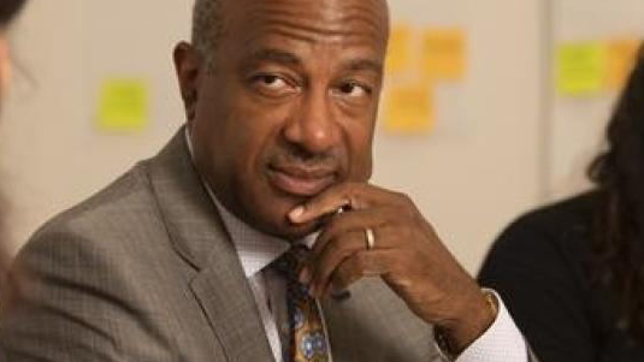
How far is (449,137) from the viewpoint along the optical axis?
4.77 metres

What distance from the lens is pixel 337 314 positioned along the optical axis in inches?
103

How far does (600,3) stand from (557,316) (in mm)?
1457

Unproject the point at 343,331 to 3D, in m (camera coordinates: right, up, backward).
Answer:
(0.03, -0.19, -2.60)

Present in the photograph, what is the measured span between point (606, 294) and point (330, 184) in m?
1.00

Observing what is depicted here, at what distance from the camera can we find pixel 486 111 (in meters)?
4.75

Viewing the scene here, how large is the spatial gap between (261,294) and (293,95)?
239 millimetres

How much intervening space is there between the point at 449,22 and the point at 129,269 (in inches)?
99.5

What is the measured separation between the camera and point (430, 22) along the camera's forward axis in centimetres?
478

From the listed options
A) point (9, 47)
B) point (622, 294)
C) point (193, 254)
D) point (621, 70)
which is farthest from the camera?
point (621, 70)

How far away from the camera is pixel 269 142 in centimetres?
249

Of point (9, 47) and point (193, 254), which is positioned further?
point (193, 254)

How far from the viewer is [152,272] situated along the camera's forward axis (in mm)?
2372

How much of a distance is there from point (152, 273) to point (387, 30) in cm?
48

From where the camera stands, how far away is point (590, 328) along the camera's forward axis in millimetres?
3422

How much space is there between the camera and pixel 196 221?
2.46m

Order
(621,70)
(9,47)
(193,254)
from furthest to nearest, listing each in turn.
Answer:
(621,70)
(193,254)
(9,47)

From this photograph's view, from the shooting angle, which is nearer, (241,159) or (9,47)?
(9,47)

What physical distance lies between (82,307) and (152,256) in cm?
12

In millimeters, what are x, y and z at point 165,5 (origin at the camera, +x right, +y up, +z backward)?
(-362, 406, -4893)

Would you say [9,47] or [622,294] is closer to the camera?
[9,47]

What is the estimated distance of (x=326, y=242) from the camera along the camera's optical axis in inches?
95.2

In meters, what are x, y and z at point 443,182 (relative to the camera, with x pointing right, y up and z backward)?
(0.27, 0.00, -4.77)
